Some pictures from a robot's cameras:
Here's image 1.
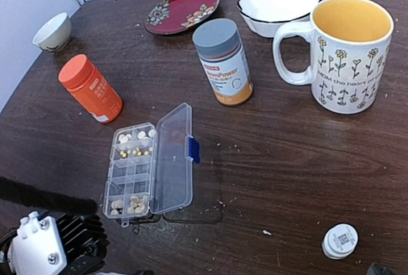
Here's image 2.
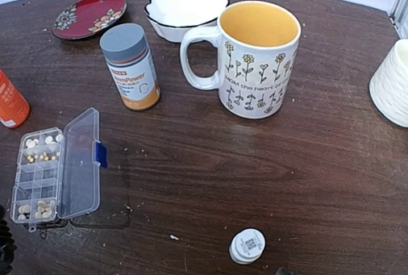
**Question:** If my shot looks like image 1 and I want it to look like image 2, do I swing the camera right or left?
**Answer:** Right.

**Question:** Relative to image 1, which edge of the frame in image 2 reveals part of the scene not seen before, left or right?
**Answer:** Right.

